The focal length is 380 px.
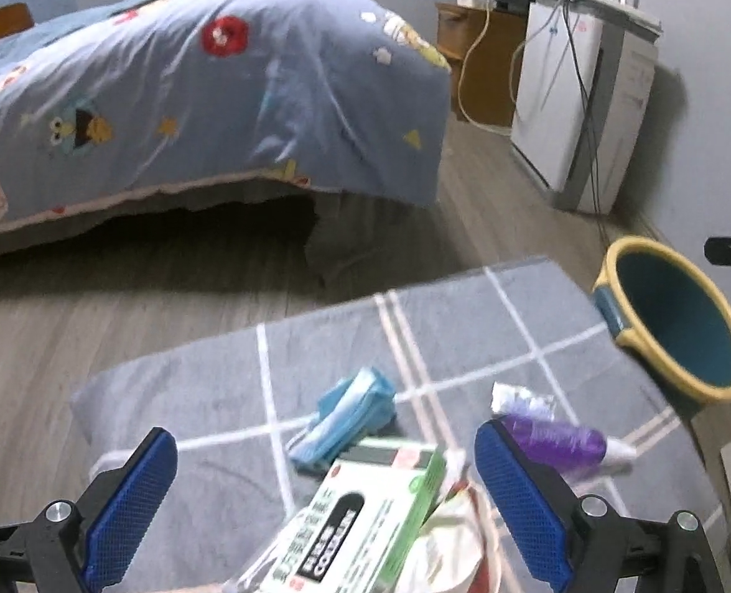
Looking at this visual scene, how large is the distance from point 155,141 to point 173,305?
31.1 cm

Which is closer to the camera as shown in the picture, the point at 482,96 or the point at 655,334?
the point at 655,334

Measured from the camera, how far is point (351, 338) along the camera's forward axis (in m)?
0.34

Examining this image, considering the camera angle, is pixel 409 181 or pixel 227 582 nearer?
pixel 227 582

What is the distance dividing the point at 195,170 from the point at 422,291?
1.441 ft

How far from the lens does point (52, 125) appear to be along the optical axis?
48.5 centimetres

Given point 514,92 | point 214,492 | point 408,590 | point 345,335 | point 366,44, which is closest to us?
point 408,590

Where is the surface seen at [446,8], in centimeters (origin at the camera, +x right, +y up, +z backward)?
(38.7, 125.7, -129.6)

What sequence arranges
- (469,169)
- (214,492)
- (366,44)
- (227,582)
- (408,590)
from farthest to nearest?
(469,169), (366,44), (214,492), (227,582), (408,590)

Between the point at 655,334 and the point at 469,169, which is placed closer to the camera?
the point at 655,334

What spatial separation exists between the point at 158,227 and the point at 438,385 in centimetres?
81.4

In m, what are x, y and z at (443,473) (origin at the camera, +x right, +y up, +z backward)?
(0.053, -0.113, -0.227)

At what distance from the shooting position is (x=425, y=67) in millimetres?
503

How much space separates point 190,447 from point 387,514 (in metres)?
0.16

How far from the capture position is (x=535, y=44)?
89.0 cm

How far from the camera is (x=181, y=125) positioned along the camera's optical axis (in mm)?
529

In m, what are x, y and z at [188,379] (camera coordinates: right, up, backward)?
(-0.153, -0.071, -0.301)

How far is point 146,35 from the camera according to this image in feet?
1.47

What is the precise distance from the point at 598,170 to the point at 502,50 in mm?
678

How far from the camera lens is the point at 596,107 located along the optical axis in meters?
0.76

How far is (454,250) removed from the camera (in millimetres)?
812

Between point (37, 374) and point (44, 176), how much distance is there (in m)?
0.40

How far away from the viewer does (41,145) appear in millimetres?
501
